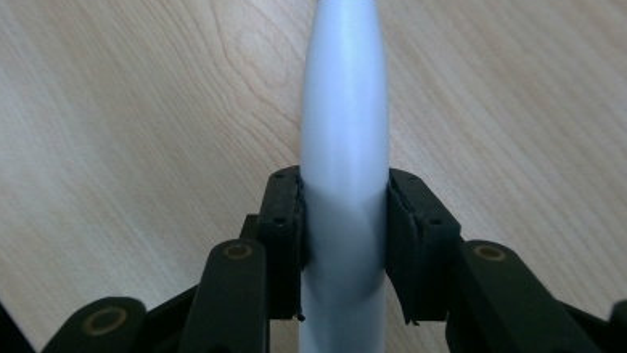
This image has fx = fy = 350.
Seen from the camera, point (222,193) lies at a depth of 12.7 centimeters.
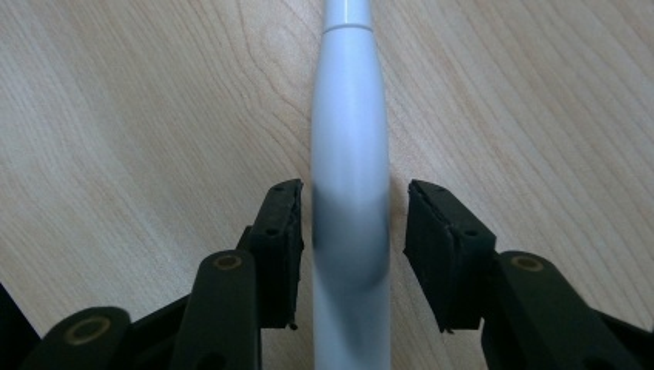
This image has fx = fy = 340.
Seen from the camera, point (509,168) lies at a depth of 11.8 centimeters.
